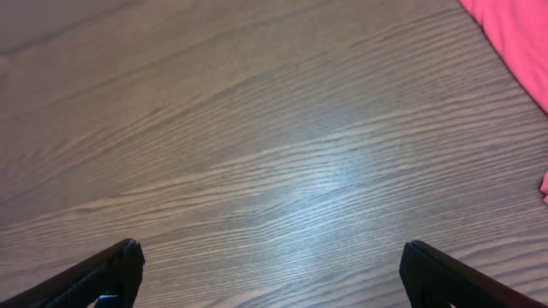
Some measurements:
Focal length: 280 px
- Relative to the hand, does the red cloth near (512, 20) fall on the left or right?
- Right.
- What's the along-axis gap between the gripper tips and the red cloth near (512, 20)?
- ~299 mm.
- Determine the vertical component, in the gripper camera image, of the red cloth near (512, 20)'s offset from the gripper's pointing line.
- Up: 79 mm.
